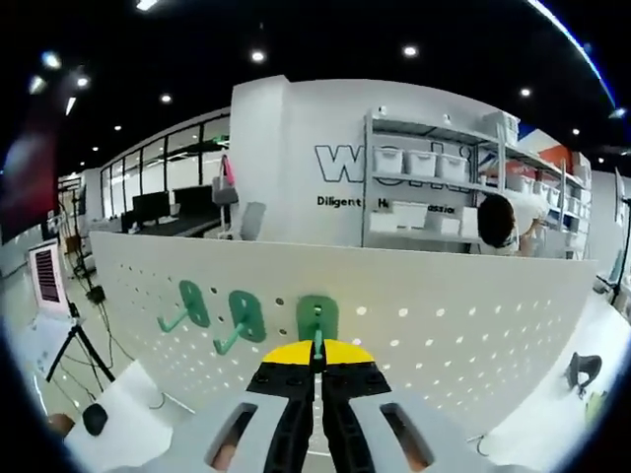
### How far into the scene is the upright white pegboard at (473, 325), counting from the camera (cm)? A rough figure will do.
Looks like 11 centimetres.

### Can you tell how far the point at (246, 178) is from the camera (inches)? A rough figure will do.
It's 92 inches away.

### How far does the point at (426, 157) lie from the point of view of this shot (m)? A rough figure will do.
Its depth is about 1.66 metres.

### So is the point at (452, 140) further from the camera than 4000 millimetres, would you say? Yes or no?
No.

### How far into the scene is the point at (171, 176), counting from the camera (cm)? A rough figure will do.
Its depth is about 328 centimetres.

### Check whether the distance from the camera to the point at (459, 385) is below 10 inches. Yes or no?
Yes.

